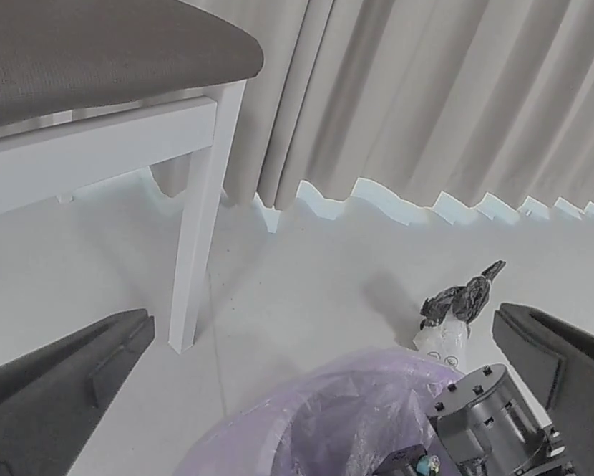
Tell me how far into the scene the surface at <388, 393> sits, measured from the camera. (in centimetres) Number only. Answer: 31.6
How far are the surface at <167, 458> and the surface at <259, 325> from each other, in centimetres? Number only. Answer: 24.5
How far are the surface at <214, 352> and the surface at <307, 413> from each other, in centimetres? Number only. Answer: 30.3
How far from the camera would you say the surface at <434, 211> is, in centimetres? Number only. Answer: 101.9
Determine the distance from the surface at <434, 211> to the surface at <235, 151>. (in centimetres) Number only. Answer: 60.5
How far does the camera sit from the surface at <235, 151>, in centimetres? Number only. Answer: 70.1
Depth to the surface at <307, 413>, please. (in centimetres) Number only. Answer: 28.3
